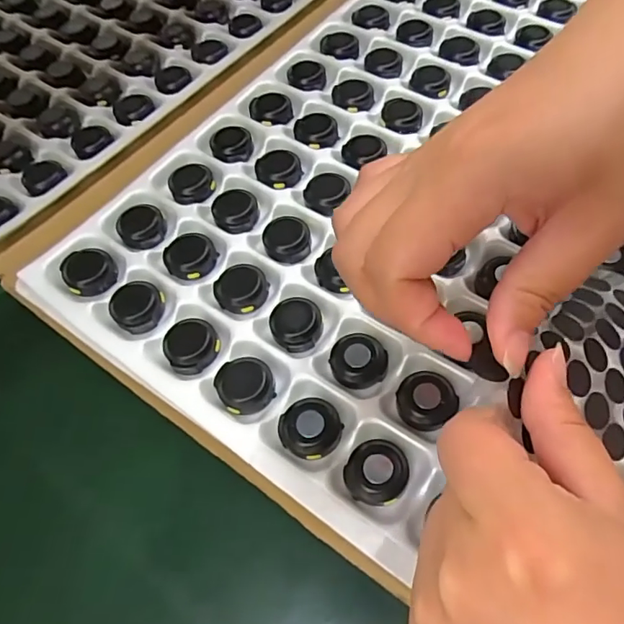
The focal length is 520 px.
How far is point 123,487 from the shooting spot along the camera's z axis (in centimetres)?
26.9

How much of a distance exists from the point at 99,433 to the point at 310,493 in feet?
0.407

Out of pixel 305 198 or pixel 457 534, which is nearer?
pixel 457 534

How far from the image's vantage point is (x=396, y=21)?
0.432m

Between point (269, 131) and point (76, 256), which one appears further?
point (269, 131)

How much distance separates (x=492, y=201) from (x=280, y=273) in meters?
0.174

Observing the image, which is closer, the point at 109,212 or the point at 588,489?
the point at 588,489

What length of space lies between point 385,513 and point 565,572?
12.9cm

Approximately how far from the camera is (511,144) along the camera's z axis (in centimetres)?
14.3

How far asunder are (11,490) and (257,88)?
306mm

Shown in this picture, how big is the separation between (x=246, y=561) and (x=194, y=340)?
4.70 inches

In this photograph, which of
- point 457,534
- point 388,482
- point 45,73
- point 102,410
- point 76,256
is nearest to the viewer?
point 457,534

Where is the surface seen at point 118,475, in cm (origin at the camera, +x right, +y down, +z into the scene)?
(-10.0, 8.5, 27.2)

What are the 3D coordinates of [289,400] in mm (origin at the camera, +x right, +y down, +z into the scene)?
(-11, 47, 271)

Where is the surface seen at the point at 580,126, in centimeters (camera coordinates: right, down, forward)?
(7.4, -5.1, 14.0)

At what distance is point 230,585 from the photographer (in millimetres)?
243

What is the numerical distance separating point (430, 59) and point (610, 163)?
0.961 feet

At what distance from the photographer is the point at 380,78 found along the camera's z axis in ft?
1.277

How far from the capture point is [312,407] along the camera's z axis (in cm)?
26.2

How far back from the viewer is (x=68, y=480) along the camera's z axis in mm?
271

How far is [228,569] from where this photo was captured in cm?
24.6

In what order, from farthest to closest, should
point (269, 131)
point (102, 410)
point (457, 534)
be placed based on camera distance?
point (269, 131)
point (102, 410)
point (457, 534)

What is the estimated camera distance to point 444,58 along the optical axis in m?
0.397
